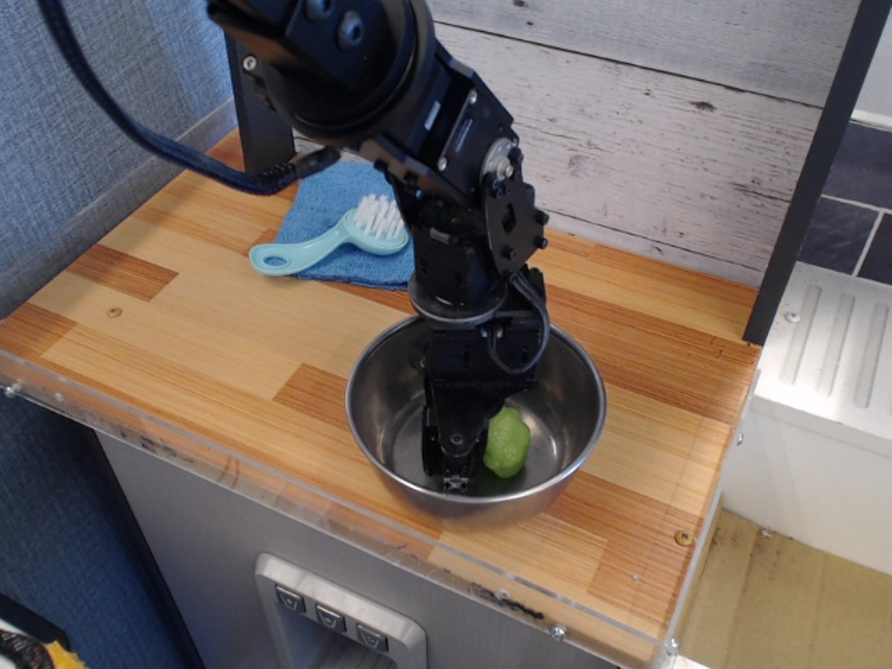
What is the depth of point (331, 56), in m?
0.195
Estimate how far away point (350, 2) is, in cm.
19.3
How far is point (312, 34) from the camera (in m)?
0.187
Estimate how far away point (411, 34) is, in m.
0.208
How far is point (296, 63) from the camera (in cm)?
20.1
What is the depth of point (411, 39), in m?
0.208
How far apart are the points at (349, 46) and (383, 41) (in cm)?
1.4
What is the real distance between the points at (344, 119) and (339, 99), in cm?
0.6
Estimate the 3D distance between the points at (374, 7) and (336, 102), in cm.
2.5
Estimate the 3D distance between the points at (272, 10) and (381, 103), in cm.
4.0
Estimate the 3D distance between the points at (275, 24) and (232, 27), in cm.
1.6
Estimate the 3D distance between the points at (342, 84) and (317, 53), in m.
0.013
